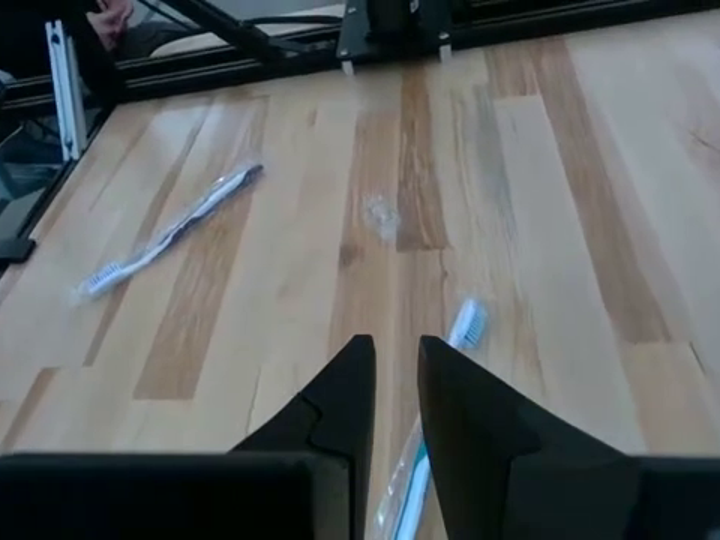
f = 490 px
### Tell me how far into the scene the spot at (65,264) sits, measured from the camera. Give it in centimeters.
42.7 centimetres

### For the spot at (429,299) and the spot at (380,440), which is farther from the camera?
the spot at (429,299)

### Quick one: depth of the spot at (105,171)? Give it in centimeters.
51.2 centimetres

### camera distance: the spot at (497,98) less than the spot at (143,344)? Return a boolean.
false

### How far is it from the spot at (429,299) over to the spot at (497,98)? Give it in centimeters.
23.7 centimetres

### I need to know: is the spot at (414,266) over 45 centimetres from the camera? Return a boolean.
false

